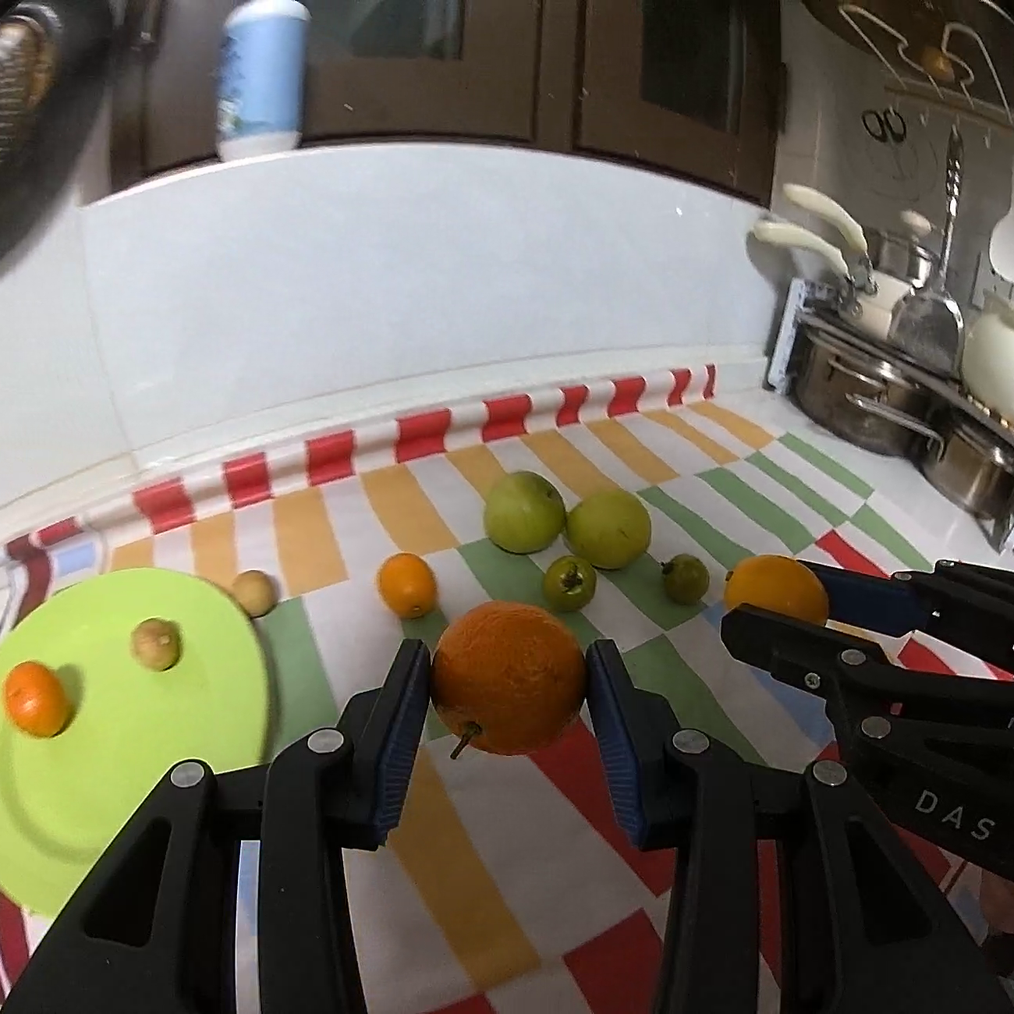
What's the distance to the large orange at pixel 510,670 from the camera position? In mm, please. 109 mm
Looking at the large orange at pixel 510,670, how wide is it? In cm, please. 3.8 cm
